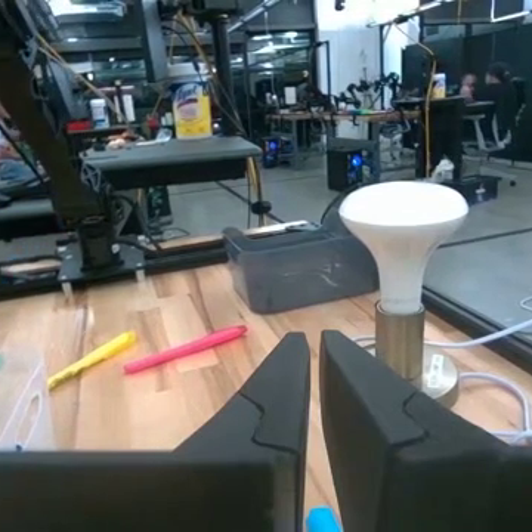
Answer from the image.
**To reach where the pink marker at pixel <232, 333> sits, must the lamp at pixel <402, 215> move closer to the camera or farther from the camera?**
farther

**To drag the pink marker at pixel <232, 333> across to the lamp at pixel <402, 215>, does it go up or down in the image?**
up

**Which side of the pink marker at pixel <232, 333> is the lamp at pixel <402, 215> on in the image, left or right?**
right

